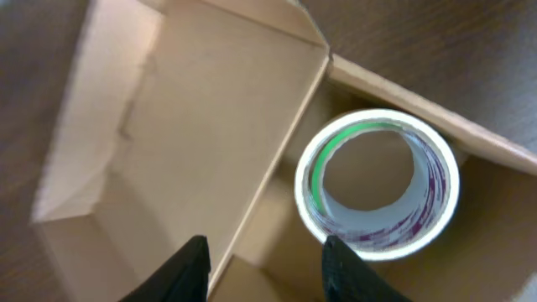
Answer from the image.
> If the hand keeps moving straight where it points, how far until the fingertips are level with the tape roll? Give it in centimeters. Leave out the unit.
8.3
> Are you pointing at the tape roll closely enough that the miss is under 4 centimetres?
no
